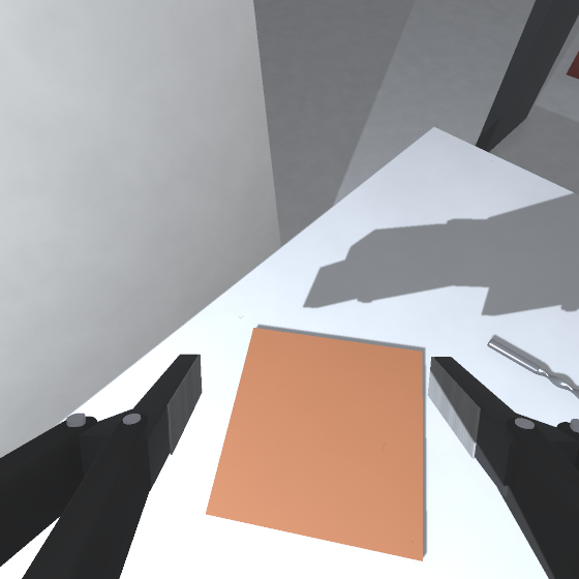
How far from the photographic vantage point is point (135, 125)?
0.410 m

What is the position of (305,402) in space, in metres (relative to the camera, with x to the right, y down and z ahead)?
(0.009, 0.062, 0.211)

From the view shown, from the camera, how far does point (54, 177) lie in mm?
381

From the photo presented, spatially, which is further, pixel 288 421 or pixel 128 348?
pixel 128 348

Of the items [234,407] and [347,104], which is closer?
[234,407]

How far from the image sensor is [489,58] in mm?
1656

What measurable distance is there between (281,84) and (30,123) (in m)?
1.496

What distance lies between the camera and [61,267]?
44.7 centimetres

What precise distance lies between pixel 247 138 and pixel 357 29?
1733 mm

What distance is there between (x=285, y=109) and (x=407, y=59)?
628 mm

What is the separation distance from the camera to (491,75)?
1583 mm

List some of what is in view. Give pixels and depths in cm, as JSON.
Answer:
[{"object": "tile", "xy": [327, 443], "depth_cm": 19.9}]

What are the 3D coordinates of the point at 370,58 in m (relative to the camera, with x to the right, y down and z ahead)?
(0.362, -1.030, 1.708)

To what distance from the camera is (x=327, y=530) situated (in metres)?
0.178

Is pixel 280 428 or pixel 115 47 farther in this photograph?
pixel 115 47

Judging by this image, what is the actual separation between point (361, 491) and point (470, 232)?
0.624ft

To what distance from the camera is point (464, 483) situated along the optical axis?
189 mm

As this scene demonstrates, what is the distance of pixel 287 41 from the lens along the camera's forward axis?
6.000 ft
